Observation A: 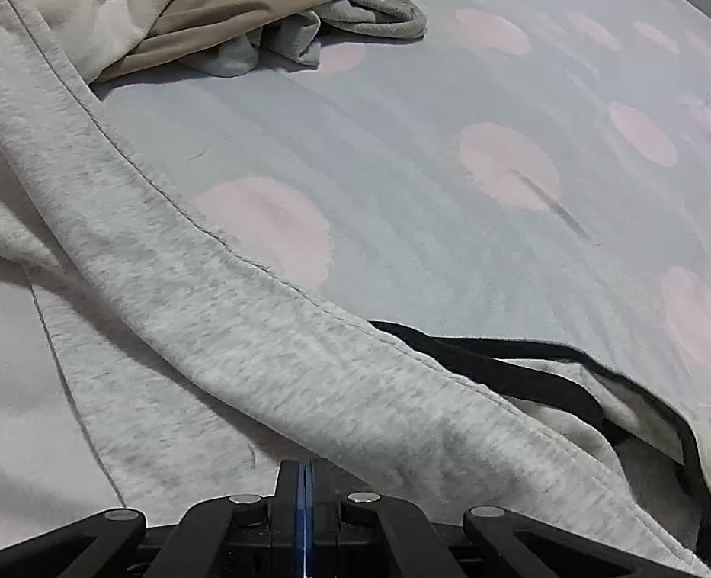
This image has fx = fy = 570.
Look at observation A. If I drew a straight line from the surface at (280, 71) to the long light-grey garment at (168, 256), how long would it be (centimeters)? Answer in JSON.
{"estimate_cm": 16.8}
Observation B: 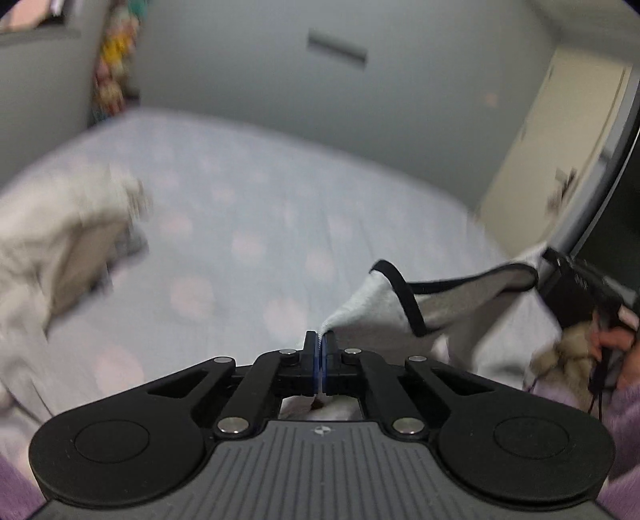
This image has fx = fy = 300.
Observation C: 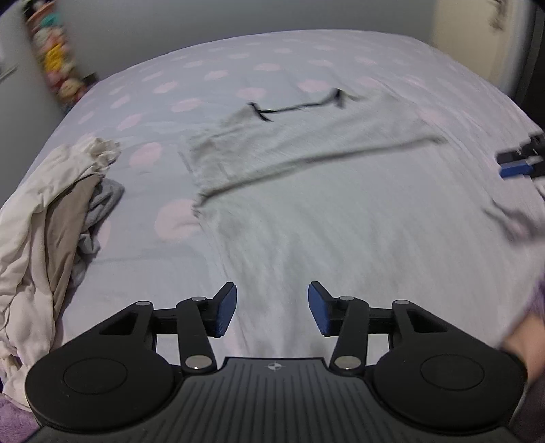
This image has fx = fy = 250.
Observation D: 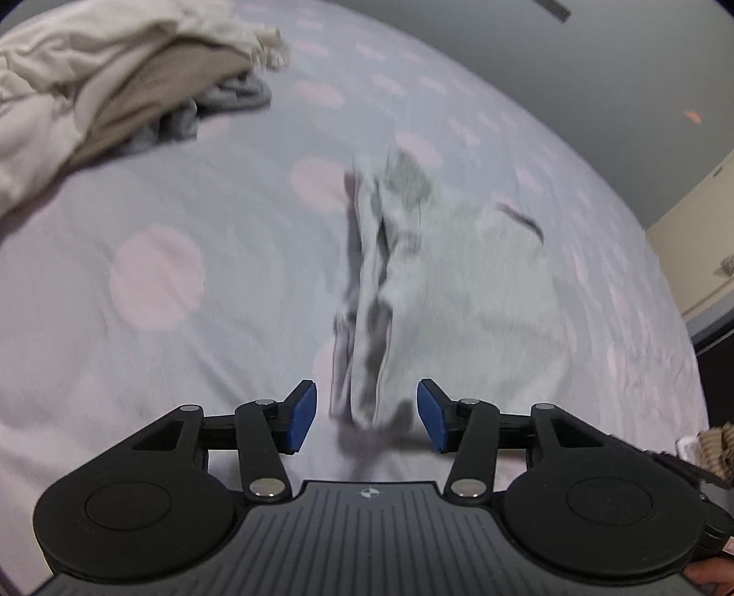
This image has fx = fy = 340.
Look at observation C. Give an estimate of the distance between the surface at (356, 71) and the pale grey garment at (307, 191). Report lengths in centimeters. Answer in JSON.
{"estimate_cm": 47.8}
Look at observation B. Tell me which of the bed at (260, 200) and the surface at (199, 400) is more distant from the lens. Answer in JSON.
{"estimate": "bed at (260, 200)"}
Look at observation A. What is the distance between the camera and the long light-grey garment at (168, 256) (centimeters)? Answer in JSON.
{"estimate_cm": 20.4}
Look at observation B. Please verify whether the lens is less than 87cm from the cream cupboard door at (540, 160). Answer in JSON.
{"estimate": false}
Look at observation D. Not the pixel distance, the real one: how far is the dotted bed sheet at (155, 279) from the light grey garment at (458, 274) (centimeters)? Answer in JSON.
{"estimate_cm": 21.5}
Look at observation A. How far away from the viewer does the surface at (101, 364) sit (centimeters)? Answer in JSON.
{"estimate_cm": 18.6}
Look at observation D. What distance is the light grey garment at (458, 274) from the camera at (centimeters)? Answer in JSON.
{"estimate_cm": 25.9}
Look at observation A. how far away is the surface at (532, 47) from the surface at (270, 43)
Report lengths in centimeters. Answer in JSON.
{"estimate_cm": 24.1}
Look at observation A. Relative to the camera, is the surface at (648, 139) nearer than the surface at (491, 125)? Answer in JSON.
{"estimate": false}
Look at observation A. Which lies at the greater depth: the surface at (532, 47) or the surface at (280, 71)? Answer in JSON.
{"estimate": "surface at (532, 47)"}
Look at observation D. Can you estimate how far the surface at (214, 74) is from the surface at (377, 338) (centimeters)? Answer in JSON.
{"estimate_cm": 27.9}
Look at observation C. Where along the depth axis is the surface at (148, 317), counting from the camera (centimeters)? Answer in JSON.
{"estimate_cm": 8.2}
